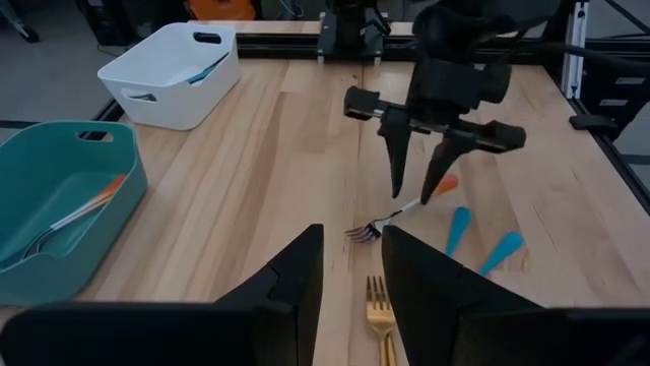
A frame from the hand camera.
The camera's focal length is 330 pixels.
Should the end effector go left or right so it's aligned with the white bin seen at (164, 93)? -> left
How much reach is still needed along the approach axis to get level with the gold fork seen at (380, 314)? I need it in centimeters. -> 13.6
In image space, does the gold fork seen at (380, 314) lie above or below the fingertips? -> below
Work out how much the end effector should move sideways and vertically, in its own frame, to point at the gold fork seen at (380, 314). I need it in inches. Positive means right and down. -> 1.4, 5.9
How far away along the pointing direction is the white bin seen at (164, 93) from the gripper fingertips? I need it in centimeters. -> 36.4
